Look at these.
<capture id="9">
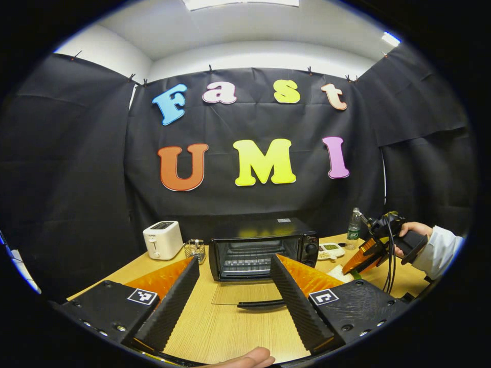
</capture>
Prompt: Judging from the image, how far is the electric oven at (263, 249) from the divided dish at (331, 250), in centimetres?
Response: 29.8 cm.

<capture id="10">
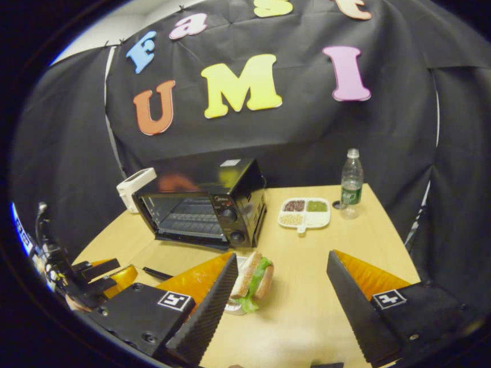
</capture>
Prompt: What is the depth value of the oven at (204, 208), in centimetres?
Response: 65.1 cm.

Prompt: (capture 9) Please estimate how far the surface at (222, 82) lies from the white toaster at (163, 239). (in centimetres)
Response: 112.2 cm.

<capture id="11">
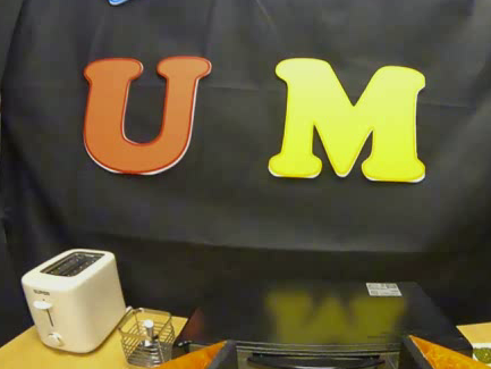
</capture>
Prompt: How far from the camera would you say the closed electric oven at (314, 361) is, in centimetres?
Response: 30.9 cm.

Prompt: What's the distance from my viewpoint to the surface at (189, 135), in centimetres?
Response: 76.9 cm.

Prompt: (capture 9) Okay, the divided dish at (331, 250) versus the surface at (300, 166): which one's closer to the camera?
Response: The divided dish at (331, 250).

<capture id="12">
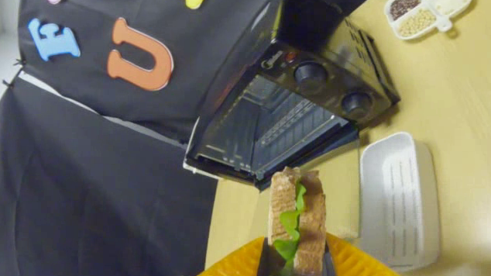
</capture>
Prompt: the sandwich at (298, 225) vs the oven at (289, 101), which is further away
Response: The oven.

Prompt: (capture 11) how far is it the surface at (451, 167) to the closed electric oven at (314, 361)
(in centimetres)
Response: 58.6 cm.

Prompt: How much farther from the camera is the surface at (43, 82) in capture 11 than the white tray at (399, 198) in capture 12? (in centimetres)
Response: 53.6 cm.

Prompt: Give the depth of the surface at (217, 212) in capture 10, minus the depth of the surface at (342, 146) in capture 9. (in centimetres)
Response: -47.2 cm.

